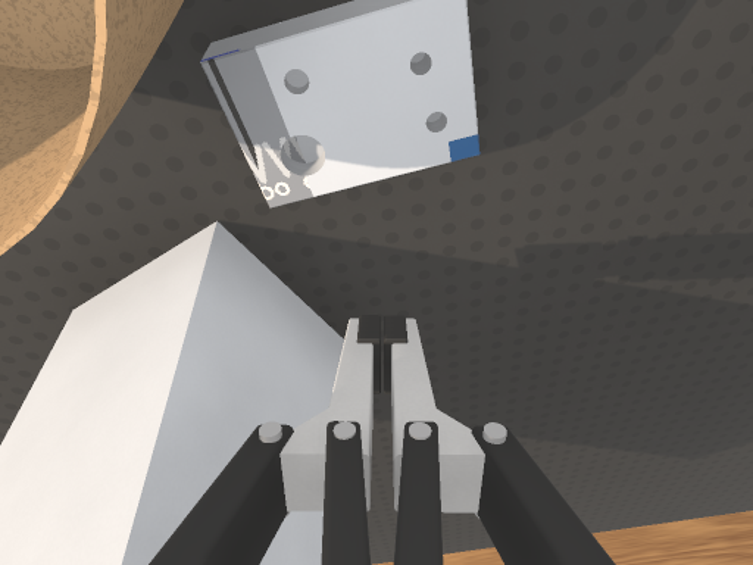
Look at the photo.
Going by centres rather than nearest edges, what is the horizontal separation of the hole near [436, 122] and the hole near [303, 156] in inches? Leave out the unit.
1.6
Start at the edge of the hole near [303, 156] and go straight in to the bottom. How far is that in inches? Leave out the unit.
0.3
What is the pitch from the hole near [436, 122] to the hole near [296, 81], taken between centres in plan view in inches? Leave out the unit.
1.6
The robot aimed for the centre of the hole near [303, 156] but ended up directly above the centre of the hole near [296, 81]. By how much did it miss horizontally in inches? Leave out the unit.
0.9
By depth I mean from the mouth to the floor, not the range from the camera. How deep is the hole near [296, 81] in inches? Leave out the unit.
0.2
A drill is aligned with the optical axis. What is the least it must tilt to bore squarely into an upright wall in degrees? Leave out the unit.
47
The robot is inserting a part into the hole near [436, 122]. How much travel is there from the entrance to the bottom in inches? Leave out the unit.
0.3
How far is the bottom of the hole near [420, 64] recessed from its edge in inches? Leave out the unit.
0.4
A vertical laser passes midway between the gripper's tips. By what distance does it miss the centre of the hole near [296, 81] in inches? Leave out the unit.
2.7
